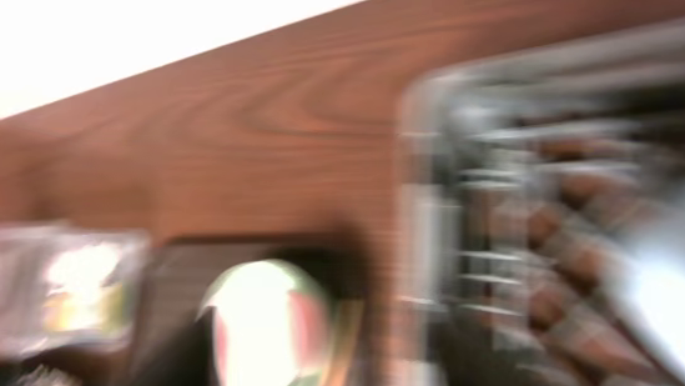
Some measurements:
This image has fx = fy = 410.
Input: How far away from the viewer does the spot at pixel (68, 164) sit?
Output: ~63 centimetres
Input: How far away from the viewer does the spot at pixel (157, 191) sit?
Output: ~51 centimetres
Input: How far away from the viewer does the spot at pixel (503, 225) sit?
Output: ~30 centimetres
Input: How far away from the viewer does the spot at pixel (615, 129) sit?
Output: ~27 centimetres
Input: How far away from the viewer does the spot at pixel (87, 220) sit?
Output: ~57 centimetres
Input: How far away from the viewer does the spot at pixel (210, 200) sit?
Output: ~46 centimetres
